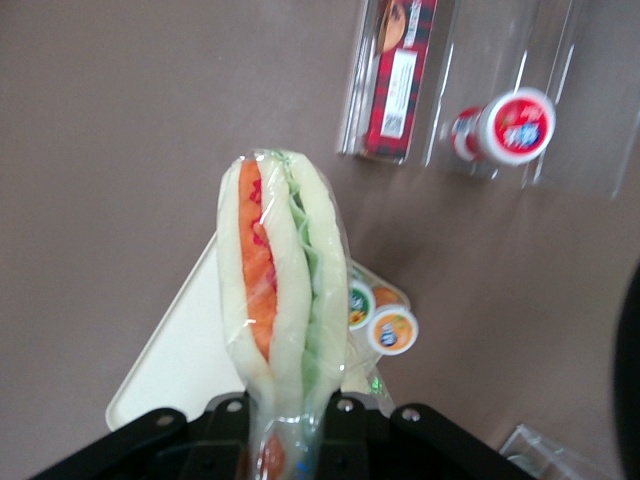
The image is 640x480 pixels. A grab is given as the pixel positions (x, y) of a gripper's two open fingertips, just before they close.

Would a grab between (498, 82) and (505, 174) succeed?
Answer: Yes

